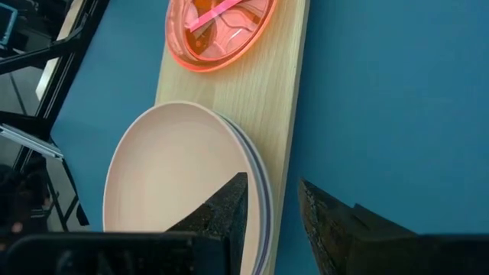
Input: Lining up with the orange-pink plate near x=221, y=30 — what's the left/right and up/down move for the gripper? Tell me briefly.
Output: The move is 36 millimetres left and 72 millimetres up.
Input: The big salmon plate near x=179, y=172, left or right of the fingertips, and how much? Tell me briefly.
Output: My estimate is 77 millimetres left.
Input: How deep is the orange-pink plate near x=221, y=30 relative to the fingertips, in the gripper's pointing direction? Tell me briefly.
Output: Looks like 202 millimetres.
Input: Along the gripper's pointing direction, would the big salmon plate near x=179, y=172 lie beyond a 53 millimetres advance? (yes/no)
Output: Yes
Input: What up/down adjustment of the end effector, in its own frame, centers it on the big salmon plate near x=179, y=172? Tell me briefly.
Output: It's 64 millimetres down in the gripper's frame.
